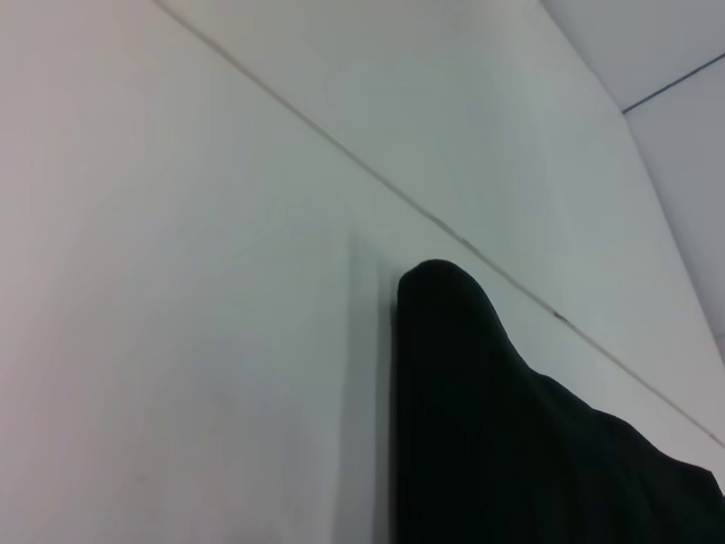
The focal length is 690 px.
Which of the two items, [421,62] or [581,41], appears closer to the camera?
[421,62]

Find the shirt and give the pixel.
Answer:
(499, 442)

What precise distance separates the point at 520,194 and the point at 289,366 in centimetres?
31.1

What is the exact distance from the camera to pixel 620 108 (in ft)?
3.288

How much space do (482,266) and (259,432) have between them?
0.698ft

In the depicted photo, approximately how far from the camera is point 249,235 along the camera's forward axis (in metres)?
0.231

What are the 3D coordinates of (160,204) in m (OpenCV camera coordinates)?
(-0.058, -0.021, 0.206)

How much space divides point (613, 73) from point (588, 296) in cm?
57.7

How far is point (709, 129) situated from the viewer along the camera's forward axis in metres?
0.921

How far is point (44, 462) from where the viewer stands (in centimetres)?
14.7

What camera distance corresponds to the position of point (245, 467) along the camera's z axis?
0.187 metres

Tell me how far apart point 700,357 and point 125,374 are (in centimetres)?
69.0

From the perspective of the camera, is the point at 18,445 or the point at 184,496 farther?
the point at 184,496

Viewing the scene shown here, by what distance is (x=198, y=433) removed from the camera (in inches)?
7.10

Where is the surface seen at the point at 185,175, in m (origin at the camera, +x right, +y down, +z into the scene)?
(-0.054, -0.032, 0.220)

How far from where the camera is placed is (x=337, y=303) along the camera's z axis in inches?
10.00

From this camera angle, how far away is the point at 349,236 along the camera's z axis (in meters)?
0.282

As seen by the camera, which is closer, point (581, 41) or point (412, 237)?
point (412, 237)
